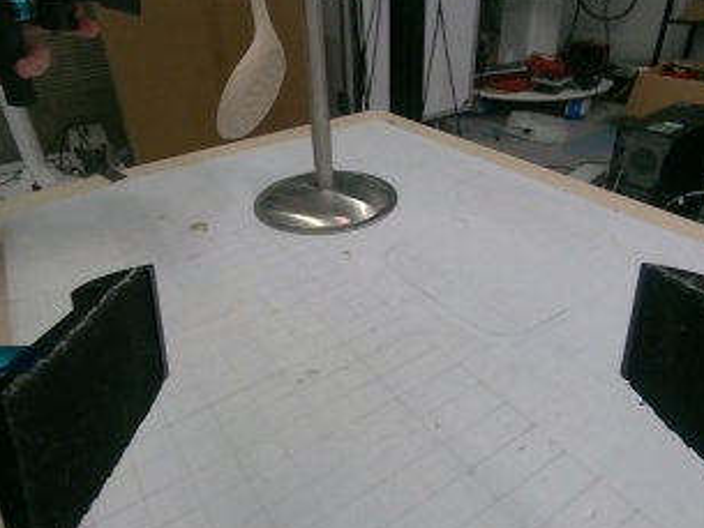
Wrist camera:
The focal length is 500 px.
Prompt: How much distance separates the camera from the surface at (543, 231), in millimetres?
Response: 448

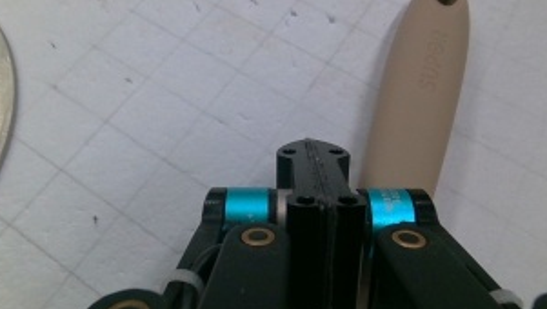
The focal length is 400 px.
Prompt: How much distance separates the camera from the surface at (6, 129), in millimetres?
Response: 120

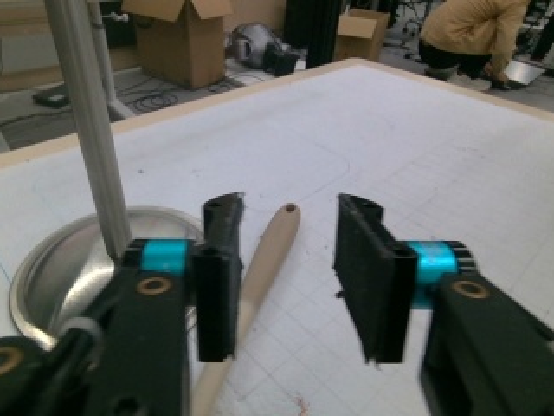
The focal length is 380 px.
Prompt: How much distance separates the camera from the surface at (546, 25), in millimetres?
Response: 3174

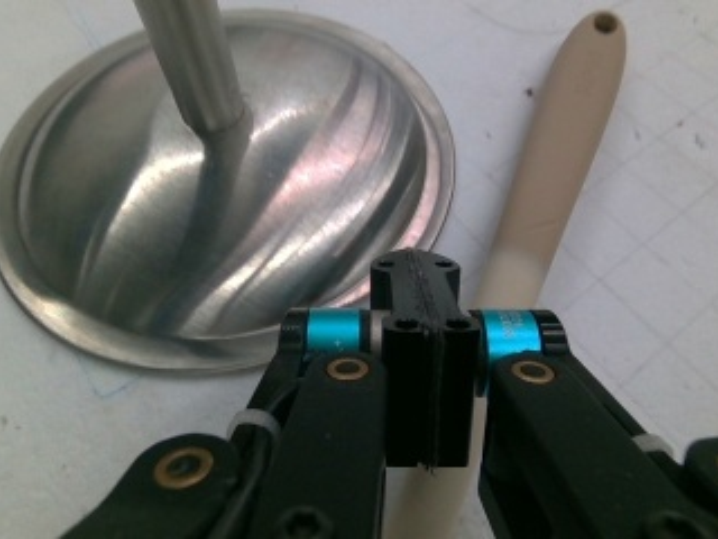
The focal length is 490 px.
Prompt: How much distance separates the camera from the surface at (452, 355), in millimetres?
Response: 74

